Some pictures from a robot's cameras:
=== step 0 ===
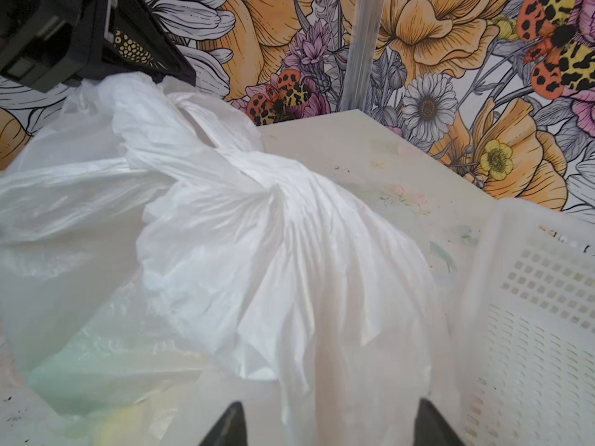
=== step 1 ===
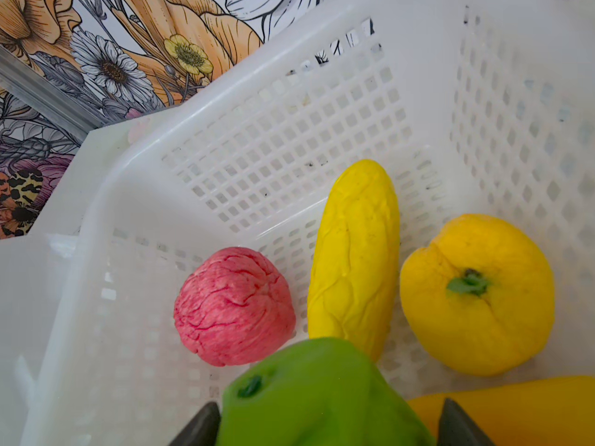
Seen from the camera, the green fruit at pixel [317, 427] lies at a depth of 7.0 centimetres.
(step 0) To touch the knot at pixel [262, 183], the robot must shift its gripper 2.8 centimetres to the left, 4.6 centimetres up and 7.2 centimetres forward.
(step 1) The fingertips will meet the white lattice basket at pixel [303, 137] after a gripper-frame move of 1.7 centimetres to the left, 4.6 centimetres up and 17.9 centimetres forward.
